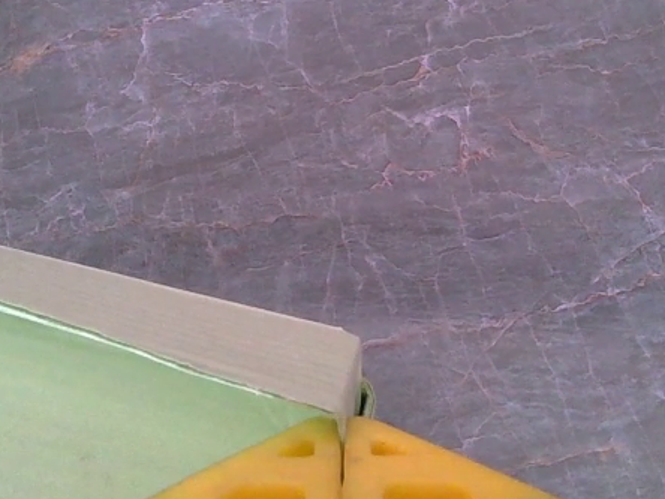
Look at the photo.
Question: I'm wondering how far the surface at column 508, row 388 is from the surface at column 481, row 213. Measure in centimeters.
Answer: 6.6

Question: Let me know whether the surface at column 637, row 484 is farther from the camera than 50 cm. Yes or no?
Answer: No.

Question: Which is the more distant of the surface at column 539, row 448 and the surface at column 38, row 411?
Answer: surface at column 539, row 448

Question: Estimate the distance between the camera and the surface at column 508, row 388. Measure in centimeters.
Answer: 20.1

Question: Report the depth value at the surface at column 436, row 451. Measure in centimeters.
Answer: 8.0

